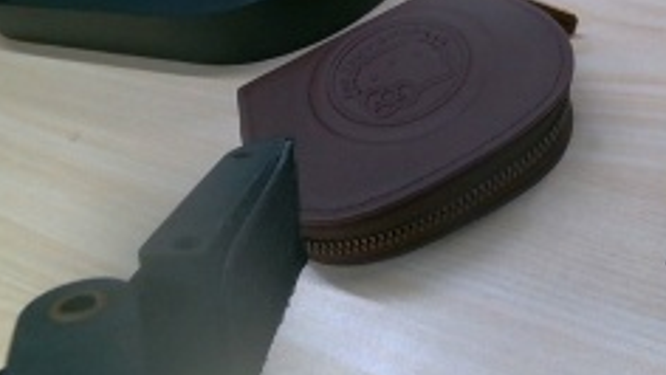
the surface at (x=537, y=32) → the surface at (x=625, y=207) length: 0.060 m
the surface at (x=486, y=63) to the surface at (x=193, y=359) straight line: 0.137 m
d(the surface at (x=252, y=94), the surface at (x=235, y=43)): 0.059 m
camera range to the surface at (x=537, y=32): 0.182 m
the surface at (x=252, y=94) depth estimate: 0.215 m
camera depth of the surface at (x=193, y=359): 0.077 m
